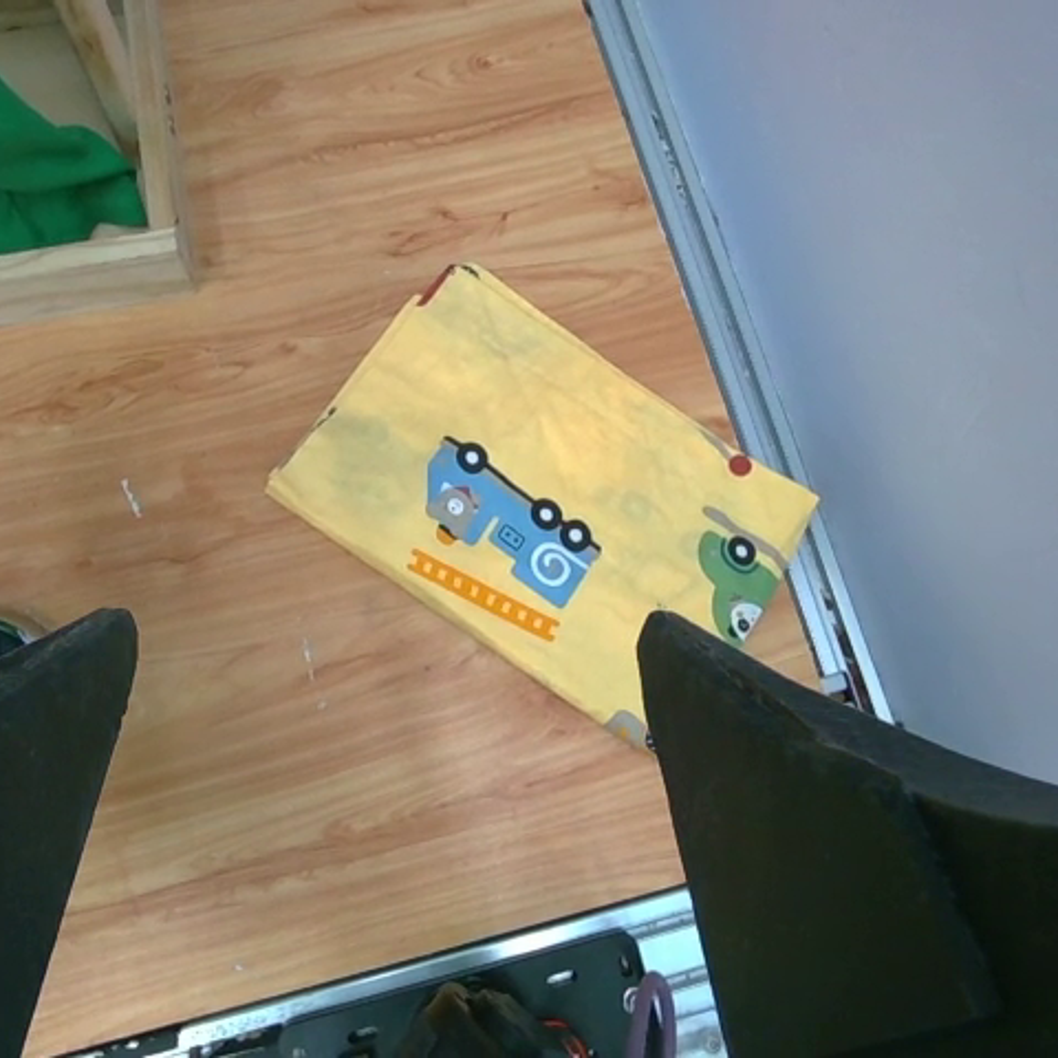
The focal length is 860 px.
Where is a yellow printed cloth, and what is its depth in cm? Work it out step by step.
Position in the image: (488, 461)
Endpoints: (358, 370), (745, 635)
Apparent size = √((745 - 358)² + (635 - 370)²) = 469 px
Physical size ≈ 28.2 cm
Depth = focal length · physical size / apparent size = 860 · 28.2 / 469 = 51.7 cm
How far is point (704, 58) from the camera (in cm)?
58.2
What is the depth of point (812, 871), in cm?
8.7
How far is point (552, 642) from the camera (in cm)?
49.4
